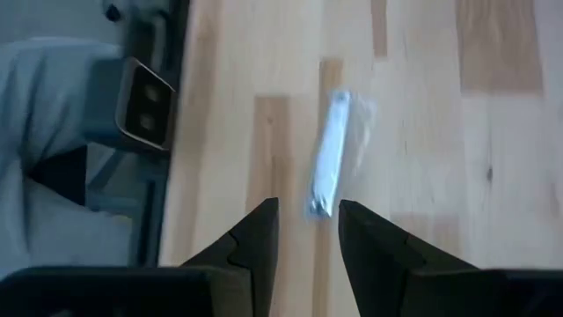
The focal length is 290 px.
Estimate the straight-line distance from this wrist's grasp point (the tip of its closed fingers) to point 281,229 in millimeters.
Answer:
70

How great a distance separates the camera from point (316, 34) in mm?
196

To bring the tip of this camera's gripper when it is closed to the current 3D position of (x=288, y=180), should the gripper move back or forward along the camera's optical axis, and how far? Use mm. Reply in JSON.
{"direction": "forward", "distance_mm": 70}

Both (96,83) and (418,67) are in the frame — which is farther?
(418,67)

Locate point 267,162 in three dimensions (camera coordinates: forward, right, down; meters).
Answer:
(0.183, -0.009, 0.001)

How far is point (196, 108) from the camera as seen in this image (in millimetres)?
198

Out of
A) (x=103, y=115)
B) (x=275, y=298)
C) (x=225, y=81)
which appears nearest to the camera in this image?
(x=103, y=115)

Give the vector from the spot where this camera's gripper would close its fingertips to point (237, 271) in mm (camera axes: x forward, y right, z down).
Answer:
(-55, -19, 3)

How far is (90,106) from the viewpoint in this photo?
5.72 inches

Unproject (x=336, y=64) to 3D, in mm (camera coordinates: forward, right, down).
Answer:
(190, 36, -64)

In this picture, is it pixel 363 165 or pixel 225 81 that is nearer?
pixel 363 165

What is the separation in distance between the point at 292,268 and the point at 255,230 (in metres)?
0.10

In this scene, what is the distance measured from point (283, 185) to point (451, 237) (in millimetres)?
101

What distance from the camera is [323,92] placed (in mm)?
187

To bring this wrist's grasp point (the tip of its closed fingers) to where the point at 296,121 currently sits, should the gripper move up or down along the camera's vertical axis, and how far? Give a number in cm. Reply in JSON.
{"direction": "up", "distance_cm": 4.4}

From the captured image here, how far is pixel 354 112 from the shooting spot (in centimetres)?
18.2

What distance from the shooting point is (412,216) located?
0.543ft

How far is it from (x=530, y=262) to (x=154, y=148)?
8.71 inches

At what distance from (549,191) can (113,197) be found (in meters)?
0.27

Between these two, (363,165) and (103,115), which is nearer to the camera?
(103,115)

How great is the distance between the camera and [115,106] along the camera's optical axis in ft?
0.47

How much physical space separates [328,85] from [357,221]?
0.12m

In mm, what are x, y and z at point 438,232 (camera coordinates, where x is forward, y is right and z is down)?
(162, 89, 41)

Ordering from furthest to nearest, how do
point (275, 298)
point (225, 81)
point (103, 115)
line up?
point (225, 81), point (275, 298), point (103, 115)

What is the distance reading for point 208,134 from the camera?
0.19 metres

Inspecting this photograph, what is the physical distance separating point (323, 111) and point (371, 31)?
0.07 m

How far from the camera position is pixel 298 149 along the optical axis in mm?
182
